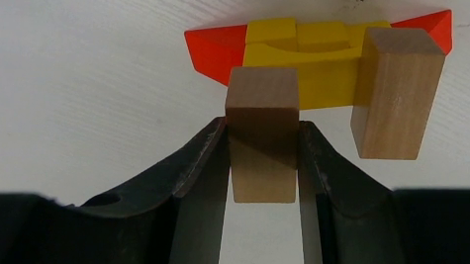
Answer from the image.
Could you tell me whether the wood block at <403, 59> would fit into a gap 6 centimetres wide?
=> Yes.
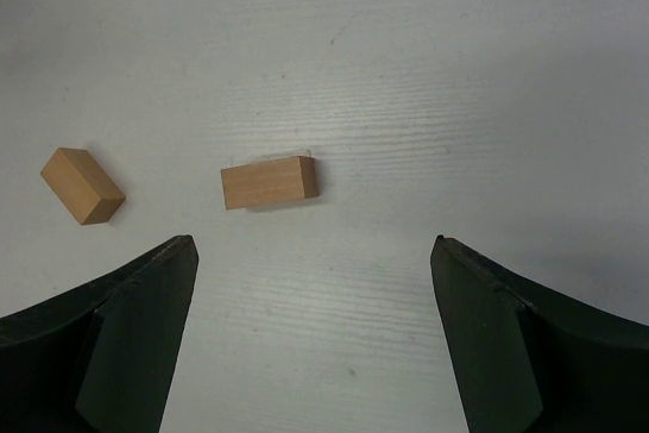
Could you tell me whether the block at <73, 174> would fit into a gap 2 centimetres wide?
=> No.
